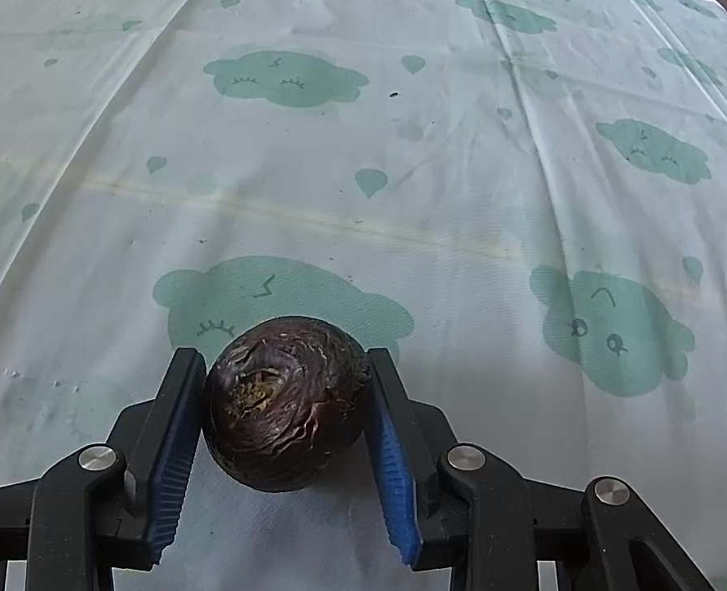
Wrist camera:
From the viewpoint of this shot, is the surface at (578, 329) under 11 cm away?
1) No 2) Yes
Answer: 1
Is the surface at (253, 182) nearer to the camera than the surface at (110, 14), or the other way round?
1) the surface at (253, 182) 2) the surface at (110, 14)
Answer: 1
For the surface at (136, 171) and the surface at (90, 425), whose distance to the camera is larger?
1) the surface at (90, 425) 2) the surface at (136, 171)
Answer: 2
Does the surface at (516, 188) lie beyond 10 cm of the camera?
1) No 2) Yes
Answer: 2
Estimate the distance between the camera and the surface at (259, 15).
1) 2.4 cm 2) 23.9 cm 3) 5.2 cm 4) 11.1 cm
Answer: 2
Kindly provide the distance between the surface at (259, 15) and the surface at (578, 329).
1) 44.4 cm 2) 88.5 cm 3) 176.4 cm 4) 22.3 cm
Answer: 4
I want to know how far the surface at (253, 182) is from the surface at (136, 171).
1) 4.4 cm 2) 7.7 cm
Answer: 1
